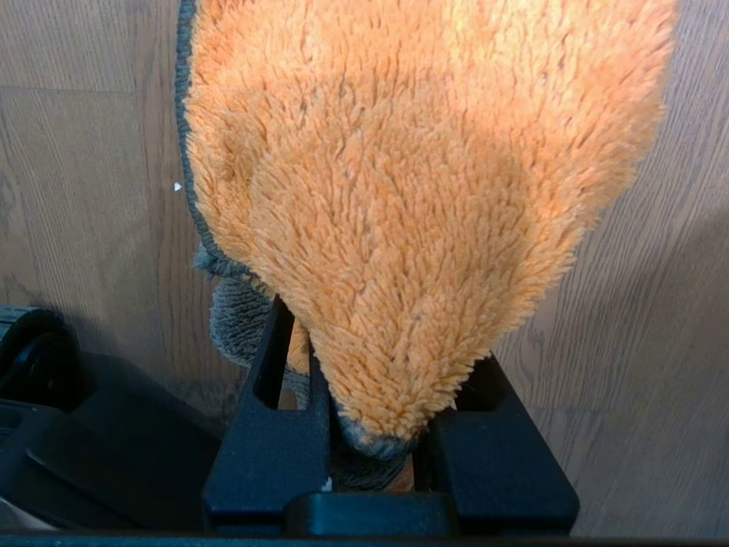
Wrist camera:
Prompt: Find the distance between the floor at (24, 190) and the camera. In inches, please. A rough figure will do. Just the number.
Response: 17

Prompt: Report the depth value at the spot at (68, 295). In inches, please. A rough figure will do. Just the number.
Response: 19

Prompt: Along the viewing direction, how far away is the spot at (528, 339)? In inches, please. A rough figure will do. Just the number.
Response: 19

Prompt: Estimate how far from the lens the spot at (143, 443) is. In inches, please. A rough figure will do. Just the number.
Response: 19

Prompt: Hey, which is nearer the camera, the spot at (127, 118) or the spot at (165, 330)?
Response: spot at (127, 118)

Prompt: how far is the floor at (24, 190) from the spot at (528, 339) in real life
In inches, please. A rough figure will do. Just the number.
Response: 20

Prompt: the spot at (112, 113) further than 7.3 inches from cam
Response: yes

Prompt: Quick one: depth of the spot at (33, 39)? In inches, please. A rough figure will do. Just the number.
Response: 15

